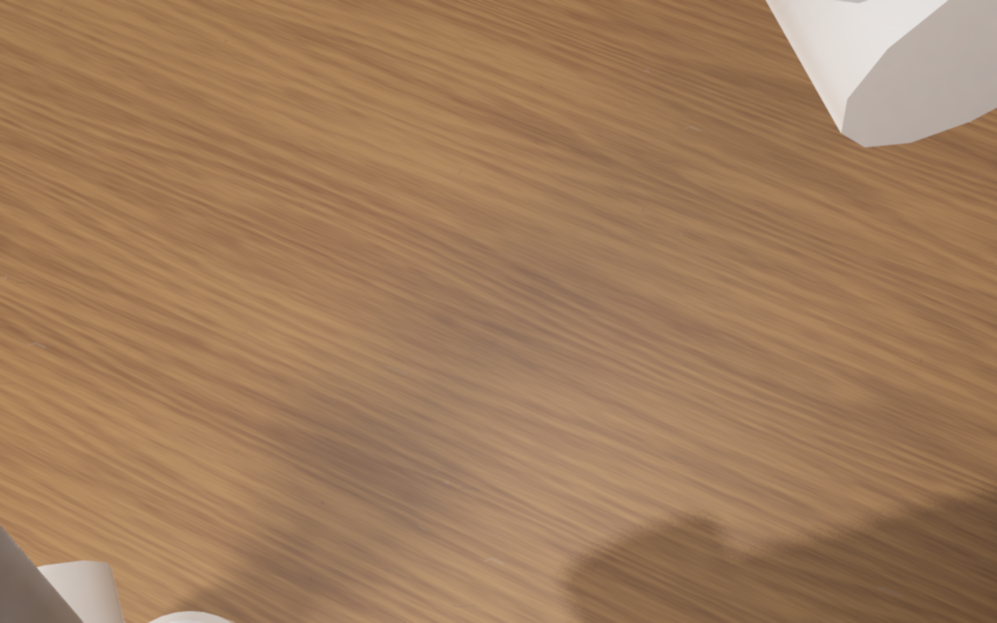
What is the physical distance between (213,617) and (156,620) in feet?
0.082

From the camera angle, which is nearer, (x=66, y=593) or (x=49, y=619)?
(x=49, y=619)

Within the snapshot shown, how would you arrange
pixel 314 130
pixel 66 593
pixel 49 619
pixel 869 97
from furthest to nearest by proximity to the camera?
pixel 314 130, pixel 66 593, pixel 49 619, pixel 869 97

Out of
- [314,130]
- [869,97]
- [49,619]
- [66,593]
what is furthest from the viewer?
[314,130]

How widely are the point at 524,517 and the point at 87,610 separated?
0.236m

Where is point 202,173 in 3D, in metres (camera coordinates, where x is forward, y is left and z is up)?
(0.568, 0.160, 0.075)

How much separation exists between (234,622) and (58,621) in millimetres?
261

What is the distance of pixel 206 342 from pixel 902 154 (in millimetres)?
382

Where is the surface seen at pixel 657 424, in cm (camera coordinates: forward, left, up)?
(51.6, -7.8, -5.5)

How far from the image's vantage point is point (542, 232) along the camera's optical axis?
1.816ft

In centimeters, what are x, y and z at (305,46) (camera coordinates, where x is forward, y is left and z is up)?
(59.7, 11.0, 15.1)

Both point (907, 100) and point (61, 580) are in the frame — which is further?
point (61, 580)

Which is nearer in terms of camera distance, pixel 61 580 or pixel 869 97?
pixel 869 97

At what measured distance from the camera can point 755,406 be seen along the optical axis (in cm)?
51.8

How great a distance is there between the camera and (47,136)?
1.895 ft

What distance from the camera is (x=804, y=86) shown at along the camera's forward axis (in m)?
0.584

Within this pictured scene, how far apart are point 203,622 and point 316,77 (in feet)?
0.984

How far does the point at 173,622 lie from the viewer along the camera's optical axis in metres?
0.450

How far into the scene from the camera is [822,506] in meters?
0.500

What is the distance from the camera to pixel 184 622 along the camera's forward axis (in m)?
0.450

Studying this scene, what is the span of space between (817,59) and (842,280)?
15.57 inches

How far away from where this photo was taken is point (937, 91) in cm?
17.2

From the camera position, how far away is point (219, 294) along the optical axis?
1.781 ft
